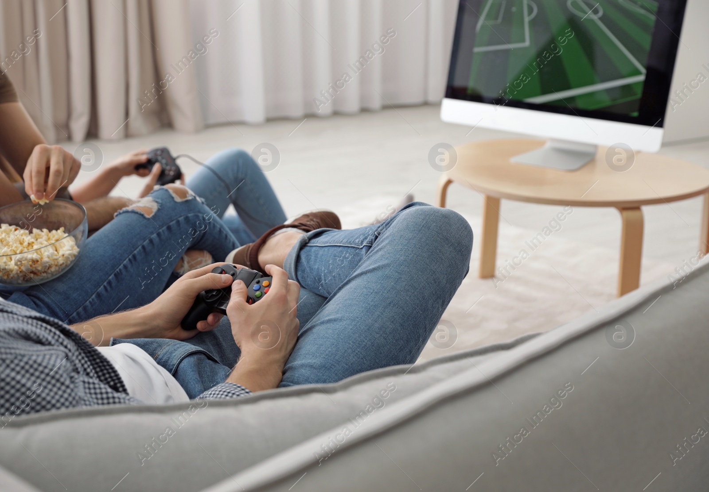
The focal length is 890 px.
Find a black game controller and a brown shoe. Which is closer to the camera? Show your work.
Black game controller: at (225, 294), depth: about 133.9 cm
Brown shoe: at (298, 223), depth: about 165.1 cm
Compare the depths: 133.9 < 165.1
Answer: black game controller
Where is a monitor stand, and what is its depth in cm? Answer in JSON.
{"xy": [559, 155], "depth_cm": 214.7}
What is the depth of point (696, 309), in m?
1.131
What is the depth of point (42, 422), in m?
0.972
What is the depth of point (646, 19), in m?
1.927
